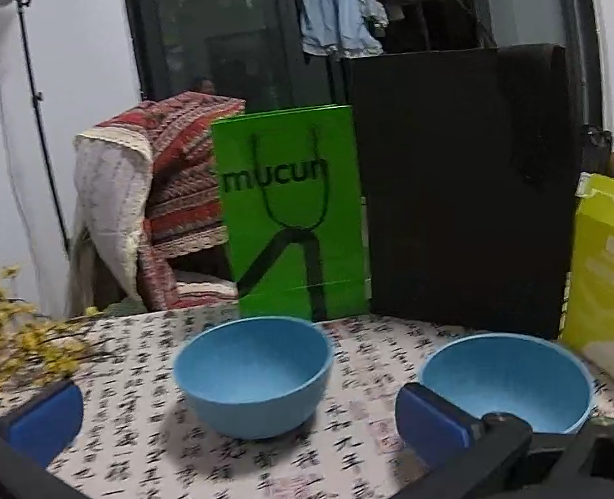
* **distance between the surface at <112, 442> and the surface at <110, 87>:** 1.70m
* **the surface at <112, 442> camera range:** 0.43m
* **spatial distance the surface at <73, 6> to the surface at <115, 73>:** 0.35m
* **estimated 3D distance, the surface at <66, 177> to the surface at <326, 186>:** 1.49m
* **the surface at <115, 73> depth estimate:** 1.77m
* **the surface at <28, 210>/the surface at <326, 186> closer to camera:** The surface at <326, 186>
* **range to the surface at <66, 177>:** 1.71m
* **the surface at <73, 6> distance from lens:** 1.60m
